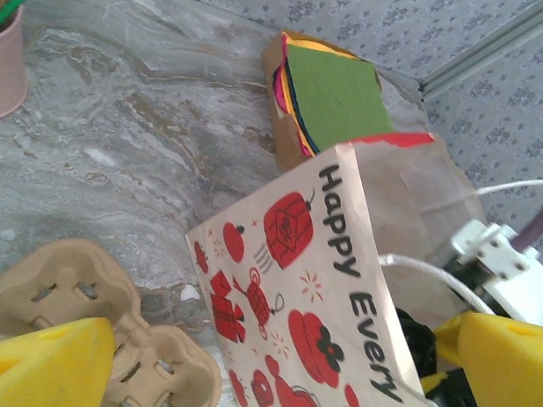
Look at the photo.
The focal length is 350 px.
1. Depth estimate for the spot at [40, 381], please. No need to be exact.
about 7 cm
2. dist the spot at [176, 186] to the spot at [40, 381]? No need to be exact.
about 36 cm
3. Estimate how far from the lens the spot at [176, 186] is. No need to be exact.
about 42 cm
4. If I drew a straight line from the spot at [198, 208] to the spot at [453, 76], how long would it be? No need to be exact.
about 71 cm
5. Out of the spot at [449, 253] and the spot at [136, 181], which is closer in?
the spot at [449, 253]
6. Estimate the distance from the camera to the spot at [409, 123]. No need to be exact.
about 73 cm
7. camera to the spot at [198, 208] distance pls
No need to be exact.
about 42 cm
